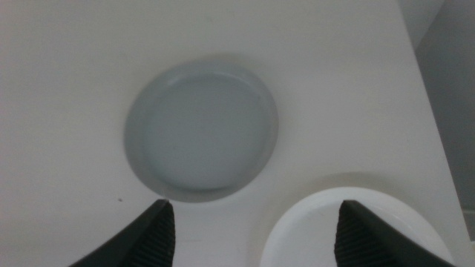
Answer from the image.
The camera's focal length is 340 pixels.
Query: Where does the white bowl at (312,233) sit laterally compared with the fingertips, in mm? A rough figure will do. Answer in JSON. Use signs: + is right.
Result: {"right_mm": 73}
Query: Which way, up or down in the wrist camera picture, should the jaws move so they point straight at the white bowl at (312,233)? Answer in JSON.
Result: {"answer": "down"}
Query: Measured only along the gripper's pointing direction, how far away from the fingertips is the white bowl at (312,233), in mm? A rough figure will do. Answer in JSON.
Result: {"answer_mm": 204}
Query: Along the approach axis only, how far from the fingertips to the grey bowl at (202,137), in mm? A rough figure will do. Answer in JSON.
Result: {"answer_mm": 287}
Query: In this wrist-cam shot, is the grey bowl at (202,137) on the left or the right side of the fingers? Answer in JSON.
Result: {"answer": "left"}
